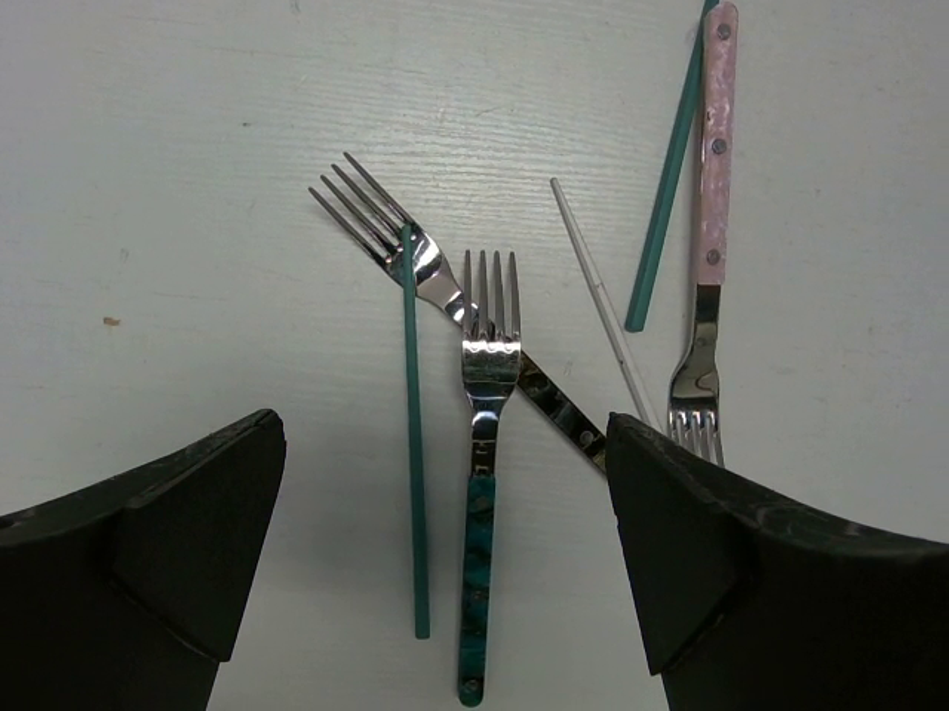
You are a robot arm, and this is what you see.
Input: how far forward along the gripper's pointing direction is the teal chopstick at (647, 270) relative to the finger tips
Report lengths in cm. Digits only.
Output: 11.1
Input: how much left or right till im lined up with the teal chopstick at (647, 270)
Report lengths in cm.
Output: right: 8.5
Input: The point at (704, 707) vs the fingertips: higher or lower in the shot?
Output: lower
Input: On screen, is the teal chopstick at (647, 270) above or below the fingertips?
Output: above
